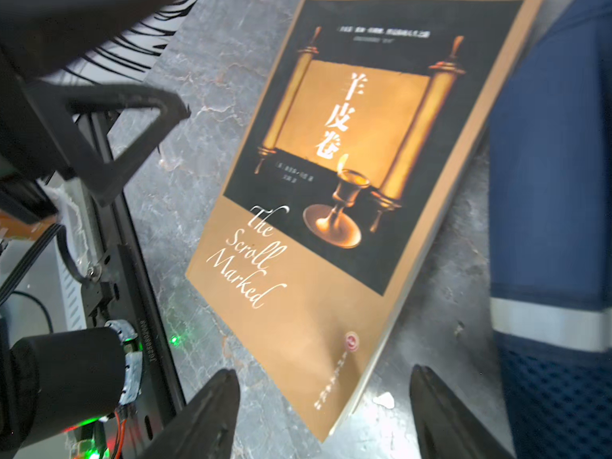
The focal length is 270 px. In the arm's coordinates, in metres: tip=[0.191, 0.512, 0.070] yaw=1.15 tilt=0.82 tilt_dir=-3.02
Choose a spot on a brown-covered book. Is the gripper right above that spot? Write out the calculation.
Brown-covered book: pixel (393, 65)
Where the gripper would land: (353, 359)
Gap right in the image ≈ 0.024 m
Gap up in the image ≈ 0.140 m
Image right, in the arm's axes = (cos(yaw), sin(yaw)) = (cos(1.15), sin(1.15)) = (0.408, 0.913)
Image up, in the arm's axes = (-sin(yaw), cos(yaw)) = (-0.913, 0.408)
Move = gap right × image right + gap up × image up = 0.024 × (0.408, 0.913) + 0.140 × (-0.913, 0.408) = (-0.118, 0.079) m
Goal = tip + move = (0.191, 0.512) + (-0.118, 0.079) = (0.073, 0.591) m
Distance to move = √((-0.118)² + 0.079²) = 0.142 m
Lined up (within 0.02 m)? 0.142 ≥ 0.02, so no
